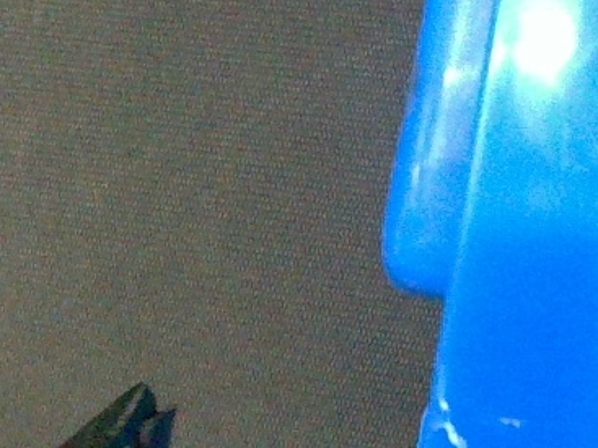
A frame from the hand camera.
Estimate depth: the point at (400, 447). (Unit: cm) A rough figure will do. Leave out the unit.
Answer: 21
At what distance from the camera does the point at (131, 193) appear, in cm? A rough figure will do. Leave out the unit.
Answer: 24
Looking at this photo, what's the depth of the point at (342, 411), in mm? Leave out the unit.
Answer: 213
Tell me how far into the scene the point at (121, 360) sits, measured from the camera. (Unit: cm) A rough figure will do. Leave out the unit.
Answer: 23
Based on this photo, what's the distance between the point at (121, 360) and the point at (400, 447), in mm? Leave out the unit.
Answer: 100
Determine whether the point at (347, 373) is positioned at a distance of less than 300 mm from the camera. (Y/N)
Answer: Y
